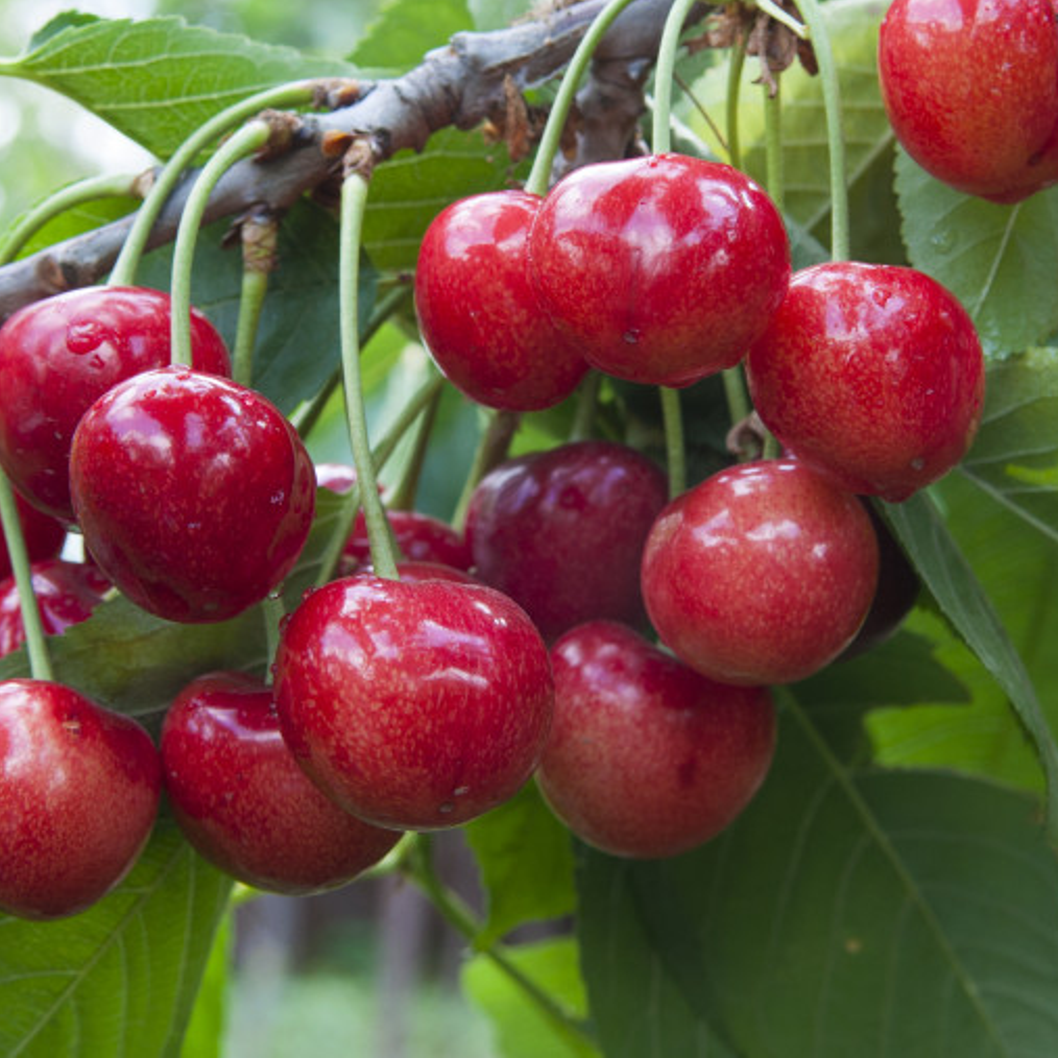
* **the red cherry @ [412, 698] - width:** 2.4cm.
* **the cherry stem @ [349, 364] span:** 3.9cm.
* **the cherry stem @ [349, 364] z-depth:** 21.6cm.
